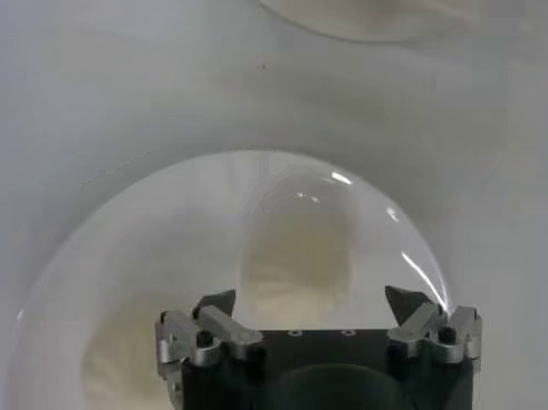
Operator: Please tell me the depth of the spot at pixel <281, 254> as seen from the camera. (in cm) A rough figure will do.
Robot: Its depth is about 27 centimeters.
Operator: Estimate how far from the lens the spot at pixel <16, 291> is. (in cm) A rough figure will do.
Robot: Maybe 25 centimeters.
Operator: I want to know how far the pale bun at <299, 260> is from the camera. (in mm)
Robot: The depth is 271 millimeters.
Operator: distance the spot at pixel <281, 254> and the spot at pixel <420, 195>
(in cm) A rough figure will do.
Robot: I'd say 13 centimeters.
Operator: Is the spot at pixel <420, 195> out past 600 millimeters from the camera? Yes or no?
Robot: no
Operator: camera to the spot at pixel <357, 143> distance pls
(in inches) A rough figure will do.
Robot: 11 inches or so.
